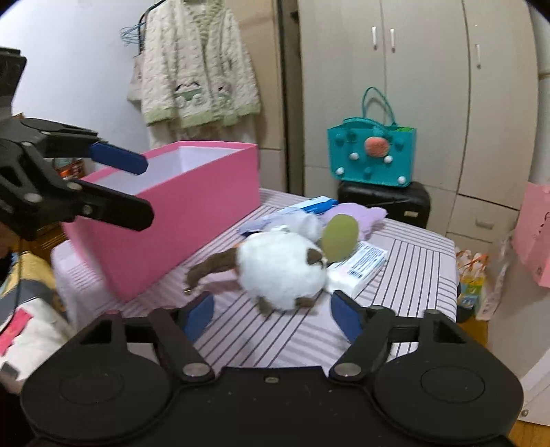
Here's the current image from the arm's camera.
Q: please estimate depth for point (x=239, y=109)
A: Looks like 104.1 cm.
Q: please estimate depth for point (x=314, y=221)
A: Looks like 28.0 cm.
Q: please estimate depth for point (x=488, y=279)
A: Looks like 79.3 cm.
Q: please estimate depth for point (x=243, y=52)
A: Looks like 92.3 cm.
Q: please estimate depth for point (x=164, y=272)
A: Looks like 28.5 cm.
Q: please estimate depth for point (x=312, y=89)
A: Looks like 90.8 cm.
Q: From this vantage point, how far off is point (x=138, y=273)?
A: It's roughly 25.3 cm from the lens.
